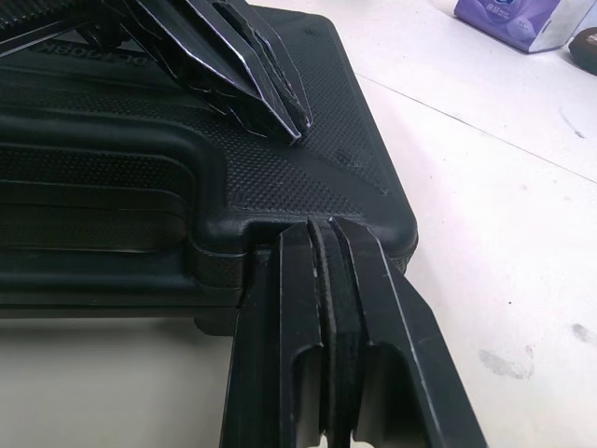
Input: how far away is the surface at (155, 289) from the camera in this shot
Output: Approximately 10.5 centimeters.
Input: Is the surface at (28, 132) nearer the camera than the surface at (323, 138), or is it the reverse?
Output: The surface at (28, 132), by the look of it.
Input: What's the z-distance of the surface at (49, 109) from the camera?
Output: Close to 10.6 centimeters.
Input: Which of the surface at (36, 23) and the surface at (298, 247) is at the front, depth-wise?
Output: The surface at (298, 247) is the nearer one.
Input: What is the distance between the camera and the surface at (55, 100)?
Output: The surface at (55, 100) sits about 11.0 centimeters away.
